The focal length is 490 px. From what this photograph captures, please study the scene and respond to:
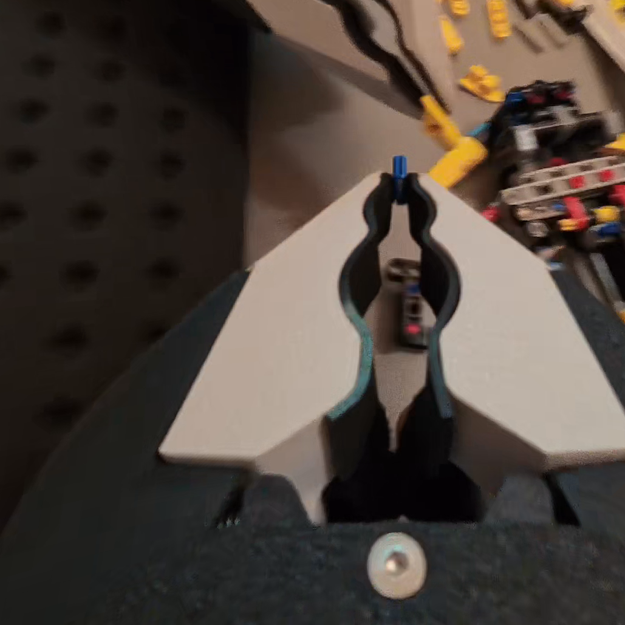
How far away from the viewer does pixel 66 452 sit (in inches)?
2.98

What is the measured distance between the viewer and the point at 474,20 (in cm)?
24.4

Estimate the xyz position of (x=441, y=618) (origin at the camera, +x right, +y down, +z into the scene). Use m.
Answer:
(0.013, 0.028, 0.050)

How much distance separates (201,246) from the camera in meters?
0.183

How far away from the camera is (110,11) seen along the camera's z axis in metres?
0.204

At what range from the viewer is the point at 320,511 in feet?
0.602

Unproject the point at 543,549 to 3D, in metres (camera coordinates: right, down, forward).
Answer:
(0.025, 0.024, 0.052)

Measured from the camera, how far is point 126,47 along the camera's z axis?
20.0 centimetres

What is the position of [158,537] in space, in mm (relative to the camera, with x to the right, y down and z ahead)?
(-16, 24, 65)

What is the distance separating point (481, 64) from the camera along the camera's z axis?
0.775 feet

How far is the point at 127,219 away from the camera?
0.183 metres

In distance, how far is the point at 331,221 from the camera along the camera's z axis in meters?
0.109
